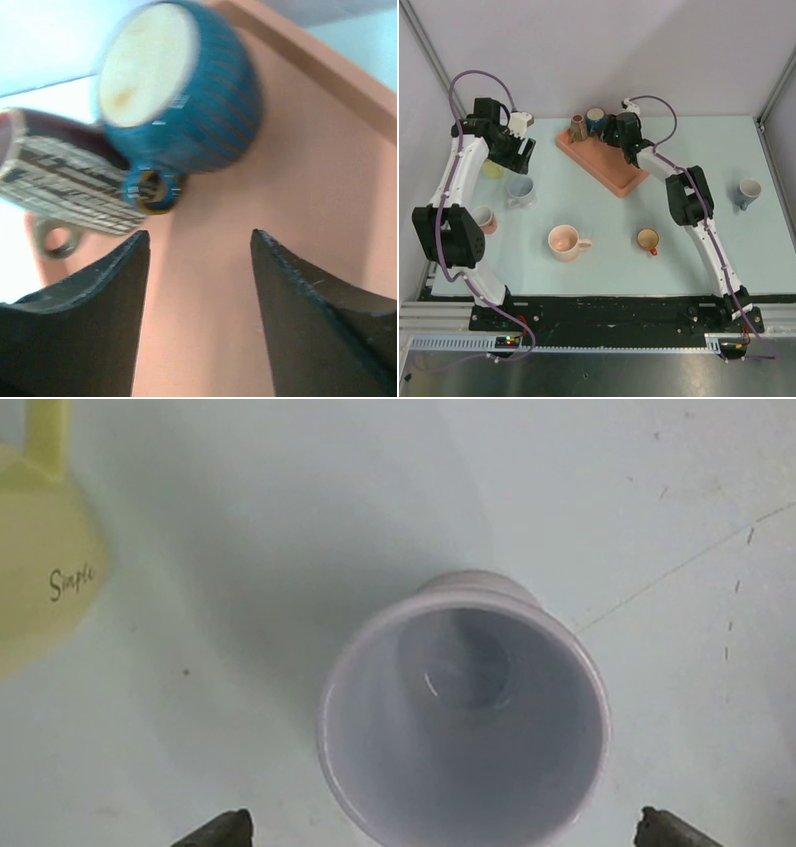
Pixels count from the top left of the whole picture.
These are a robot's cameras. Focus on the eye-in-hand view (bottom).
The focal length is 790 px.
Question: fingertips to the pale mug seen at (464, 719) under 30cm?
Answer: Yes.

